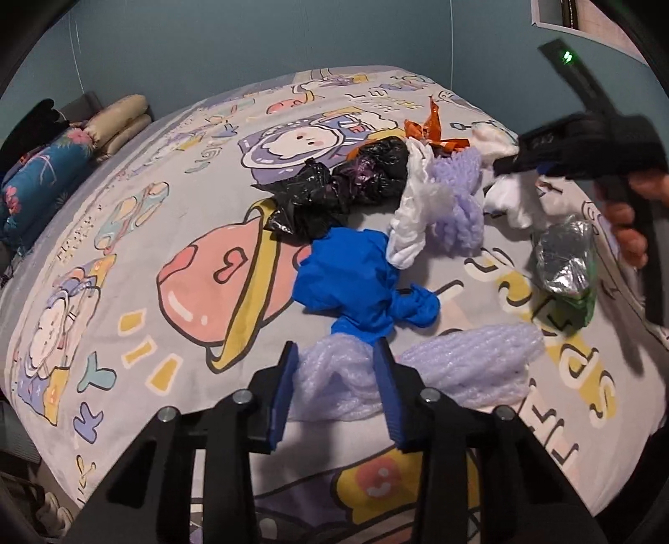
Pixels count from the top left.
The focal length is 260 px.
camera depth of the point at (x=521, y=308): 149 millimeters
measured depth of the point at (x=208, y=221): 266 millimeters
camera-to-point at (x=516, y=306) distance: 151 millimeters
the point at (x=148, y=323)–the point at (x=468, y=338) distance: 240 millimeters
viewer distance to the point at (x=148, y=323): 180 millimeters
